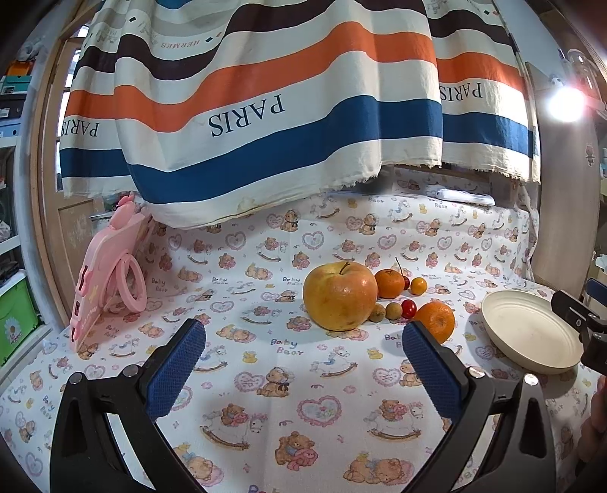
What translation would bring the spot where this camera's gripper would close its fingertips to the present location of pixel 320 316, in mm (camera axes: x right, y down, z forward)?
(21, 35, 120)

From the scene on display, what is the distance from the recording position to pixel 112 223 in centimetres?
19.4

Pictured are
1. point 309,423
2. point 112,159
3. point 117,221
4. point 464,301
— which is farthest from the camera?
point 112,159

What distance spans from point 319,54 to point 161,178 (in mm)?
315

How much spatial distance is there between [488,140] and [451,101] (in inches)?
4.91

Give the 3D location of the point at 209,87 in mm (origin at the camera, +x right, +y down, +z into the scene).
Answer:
(-143, -256, 272)

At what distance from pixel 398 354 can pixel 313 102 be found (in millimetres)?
351

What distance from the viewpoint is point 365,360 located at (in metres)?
0.22

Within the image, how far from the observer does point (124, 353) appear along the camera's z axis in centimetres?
20.8

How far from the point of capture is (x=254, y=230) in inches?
15.12

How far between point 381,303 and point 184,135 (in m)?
0.40

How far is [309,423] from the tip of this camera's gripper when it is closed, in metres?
0.10

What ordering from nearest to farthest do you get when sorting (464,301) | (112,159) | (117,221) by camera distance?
(117,221) → (464,301) → (112,159)

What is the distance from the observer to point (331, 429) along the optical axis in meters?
0.14

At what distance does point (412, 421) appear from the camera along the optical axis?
137 millimetres

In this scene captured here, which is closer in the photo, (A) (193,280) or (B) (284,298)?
(B) (284,298)

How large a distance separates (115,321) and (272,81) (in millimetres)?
452

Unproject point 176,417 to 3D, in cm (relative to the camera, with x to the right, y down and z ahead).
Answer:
(-10.5, 13.9, 13.9)

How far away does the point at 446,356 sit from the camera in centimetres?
6.8

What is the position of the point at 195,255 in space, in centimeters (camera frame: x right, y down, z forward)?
(-19.1, 0.5, 39.0)

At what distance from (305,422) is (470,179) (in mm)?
648

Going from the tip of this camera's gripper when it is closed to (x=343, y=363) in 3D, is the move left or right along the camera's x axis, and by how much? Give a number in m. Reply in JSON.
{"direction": "right", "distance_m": 0.042}

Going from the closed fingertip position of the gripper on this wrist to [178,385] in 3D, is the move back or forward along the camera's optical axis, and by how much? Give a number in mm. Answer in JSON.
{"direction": "back", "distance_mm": 56}

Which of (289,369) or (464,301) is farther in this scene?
(464,301)

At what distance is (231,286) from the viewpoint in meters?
0.38

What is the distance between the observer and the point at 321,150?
30.9cm

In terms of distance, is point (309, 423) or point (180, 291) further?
point (180, 291)
